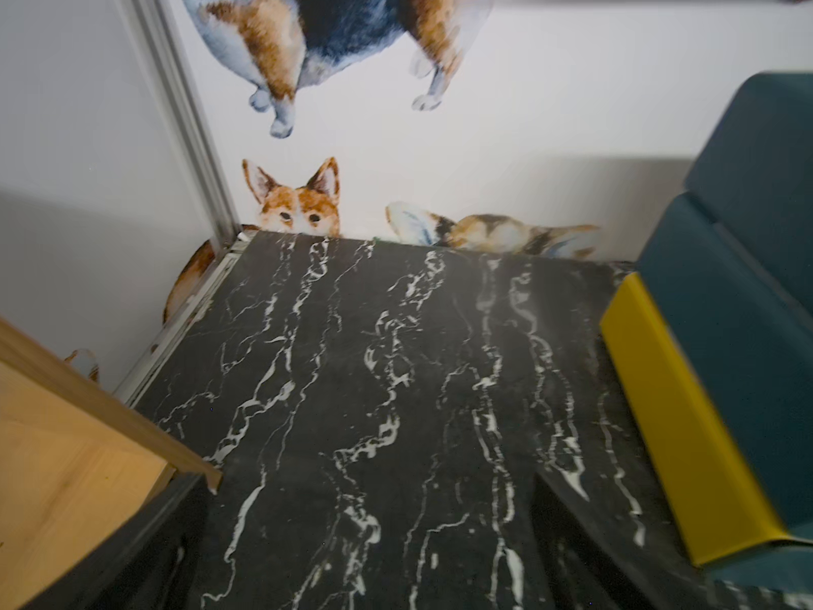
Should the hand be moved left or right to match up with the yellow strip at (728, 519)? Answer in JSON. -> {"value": "right"}
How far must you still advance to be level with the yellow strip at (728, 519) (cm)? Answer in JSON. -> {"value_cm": 6.0}
